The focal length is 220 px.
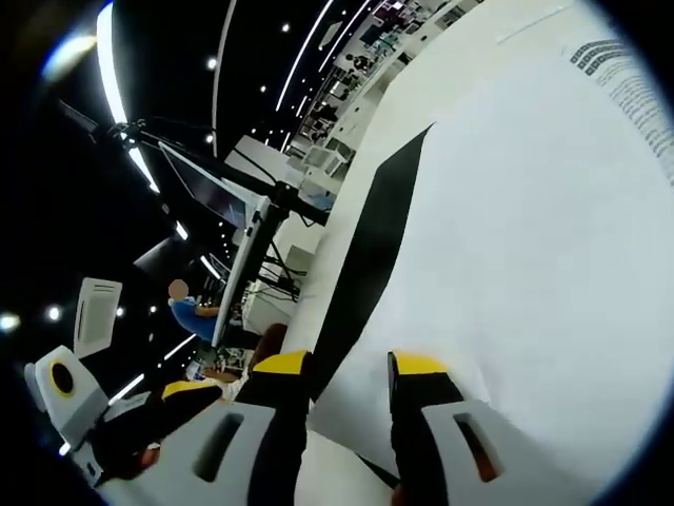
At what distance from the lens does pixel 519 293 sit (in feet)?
0.23

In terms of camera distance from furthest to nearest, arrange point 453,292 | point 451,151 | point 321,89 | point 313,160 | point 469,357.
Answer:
1. point 321,89
2. point 313,160
3. point 451,151
4. point 453,292
5. point 469,357

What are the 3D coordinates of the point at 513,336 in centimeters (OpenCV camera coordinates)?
(6.4, 3.0, 6.3)

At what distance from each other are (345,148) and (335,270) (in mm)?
2891

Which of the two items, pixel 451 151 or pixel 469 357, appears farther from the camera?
pixel 451 151

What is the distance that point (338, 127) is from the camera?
244.0 cm

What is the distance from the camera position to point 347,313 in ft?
0.68

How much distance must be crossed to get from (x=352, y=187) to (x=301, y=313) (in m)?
0.25

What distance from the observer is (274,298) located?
1.42 meters

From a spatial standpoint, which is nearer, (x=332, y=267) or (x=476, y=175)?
(x=476, y=175)

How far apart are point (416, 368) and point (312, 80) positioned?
5952mm

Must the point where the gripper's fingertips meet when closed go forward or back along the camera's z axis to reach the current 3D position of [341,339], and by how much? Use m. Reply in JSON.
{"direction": "forward", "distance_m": 0.064}

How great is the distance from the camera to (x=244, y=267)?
34.3cm

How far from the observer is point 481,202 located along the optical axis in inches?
4.29

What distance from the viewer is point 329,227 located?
0.43m

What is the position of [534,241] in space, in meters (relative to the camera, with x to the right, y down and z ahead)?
(0.080, -0.007, 0.069)

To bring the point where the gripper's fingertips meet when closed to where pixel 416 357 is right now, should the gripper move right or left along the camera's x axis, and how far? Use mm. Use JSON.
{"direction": "right", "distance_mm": 30}

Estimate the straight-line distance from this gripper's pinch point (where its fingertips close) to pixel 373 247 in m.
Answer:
0.12

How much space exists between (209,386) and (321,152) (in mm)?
3146

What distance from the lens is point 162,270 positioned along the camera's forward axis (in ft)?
3.71

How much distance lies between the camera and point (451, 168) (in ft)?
0.49

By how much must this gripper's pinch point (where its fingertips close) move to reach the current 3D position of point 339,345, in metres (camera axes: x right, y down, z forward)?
(-0.009, 0.016, 0.064)

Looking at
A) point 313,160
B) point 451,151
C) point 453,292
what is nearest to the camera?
point 453,292

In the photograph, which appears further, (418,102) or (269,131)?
(269,131)

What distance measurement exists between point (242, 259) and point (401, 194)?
0.851ft

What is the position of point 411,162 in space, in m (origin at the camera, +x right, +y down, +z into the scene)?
(0.073, -0.105, 0.222)

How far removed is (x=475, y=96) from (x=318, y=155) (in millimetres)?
3069
